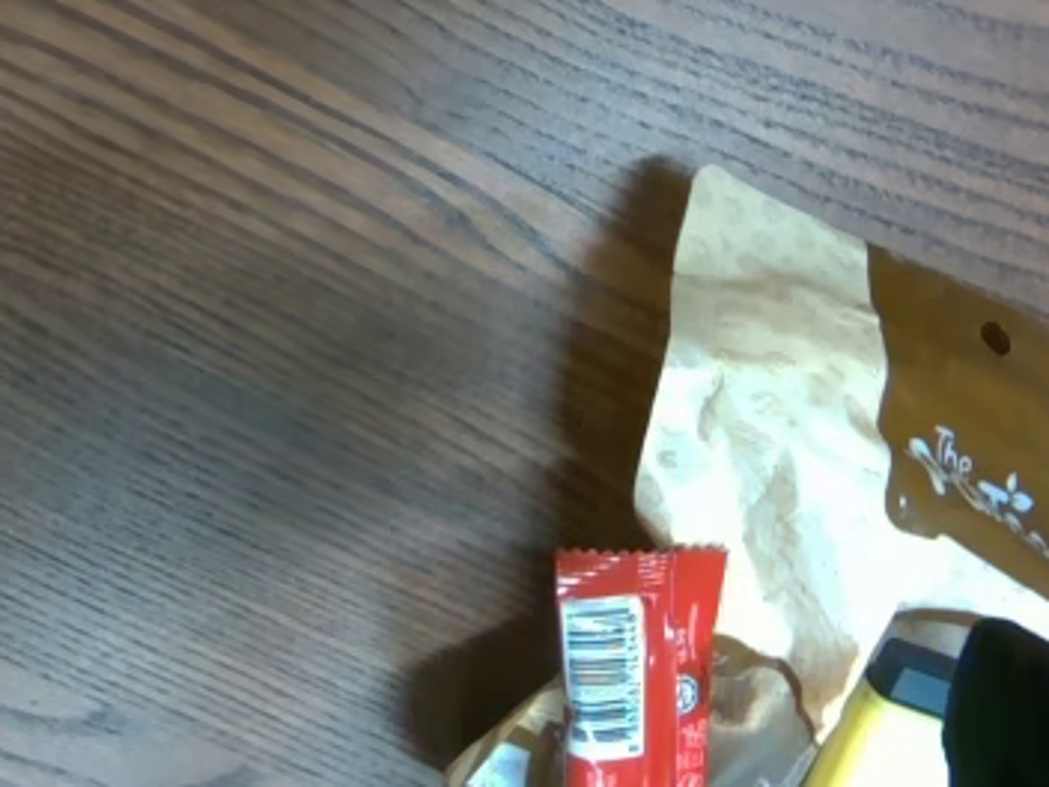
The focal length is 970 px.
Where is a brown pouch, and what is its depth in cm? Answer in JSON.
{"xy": [916, 457], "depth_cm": 18.5}
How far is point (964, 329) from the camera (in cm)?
20.2
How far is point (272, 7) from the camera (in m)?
0.205
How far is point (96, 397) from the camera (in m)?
0.223
